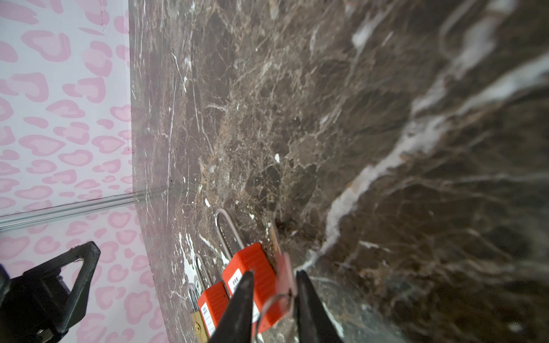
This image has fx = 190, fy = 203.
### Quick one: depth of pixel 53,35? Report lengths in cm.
Roughly 36.5 centimetres.

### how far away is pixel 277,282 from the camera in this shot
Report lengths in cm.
Depth: 12.6 centimetres.

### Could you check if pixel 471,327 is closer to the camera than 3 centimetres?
nope

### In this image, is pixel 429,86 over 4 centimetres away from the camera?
yep

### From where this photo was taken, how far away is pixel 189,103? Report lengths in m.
It's 0.203 metres away.

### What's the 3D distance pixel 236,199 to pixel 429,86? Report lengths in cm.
About 13.4 centimetres, straight-line.

